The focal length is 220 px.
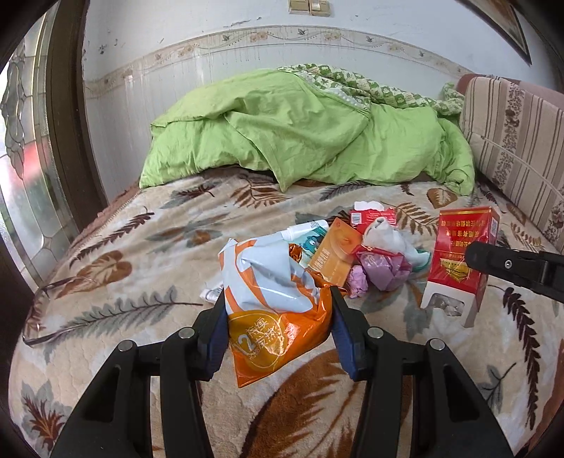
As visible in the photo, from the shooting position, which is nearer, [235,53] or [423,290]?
[423,290]

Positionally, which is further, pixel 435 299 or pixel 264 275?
pixel 435 299

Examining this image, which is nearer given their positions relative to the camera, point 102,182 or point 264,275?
point 264,275

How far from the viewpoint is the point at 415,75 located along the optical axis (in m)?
0.66

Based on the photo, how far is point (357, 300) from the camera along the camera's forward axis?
0.753ft

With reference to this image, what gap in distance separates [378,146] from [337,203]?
10.13 inches

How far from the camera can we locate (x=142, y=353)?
2.51 inches

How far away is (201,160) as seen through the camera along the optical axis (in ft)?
1.60

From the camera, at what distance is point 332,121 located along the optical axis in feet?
1.65

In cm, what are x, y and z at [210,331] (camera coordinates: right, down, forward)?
(-2.8, 3.8, 7.7)

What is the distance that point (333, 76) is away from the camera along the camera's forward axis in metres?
0.61

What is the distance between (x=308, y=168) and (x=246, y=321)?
0.45m

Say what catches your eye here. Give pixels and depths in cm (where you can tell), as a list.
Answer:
- purple wrapper (381, 271): 21.8 cm
- orange box (335, 253): 24.2 cm
- stained-glass window (25, 175)
- green duvet (299, 133): 46.0 cm
- leaf-patterned blanket (105, 282): 24.9 cm
- striped cushion (518, 140)

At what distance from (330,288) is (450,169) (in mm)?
699

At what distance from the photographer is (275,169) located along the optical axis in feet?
1.54

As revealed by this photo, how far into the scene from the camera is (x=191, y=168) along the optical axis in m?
0.52

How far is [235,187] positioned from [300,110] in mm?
251

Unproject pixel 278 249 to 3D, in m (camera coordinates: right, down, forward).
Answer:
(-0.001, 0.006, 0.092)
